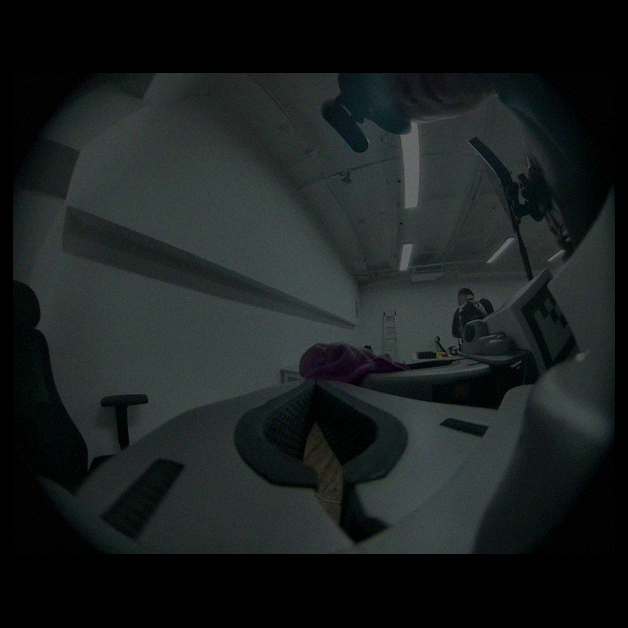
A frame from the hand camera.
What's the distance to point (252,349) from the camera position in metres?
Roughly 1.14m.
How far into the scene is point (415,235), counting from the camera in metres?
It's roughly 2.70m from the lens.
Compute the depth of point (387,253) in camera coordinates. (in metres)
I'd estimate 3.47m.
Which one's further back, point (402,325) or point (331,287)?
My answer is point (402,325).
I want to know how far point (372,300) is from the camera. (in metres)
About 4.60m from the camera.
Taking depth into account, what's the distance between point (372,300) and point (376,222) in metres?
Looks like 2.67m.
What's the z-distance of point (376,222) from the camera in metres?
About 2.48m from the camera.
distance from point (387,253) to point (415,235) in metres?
Around 0.89m.
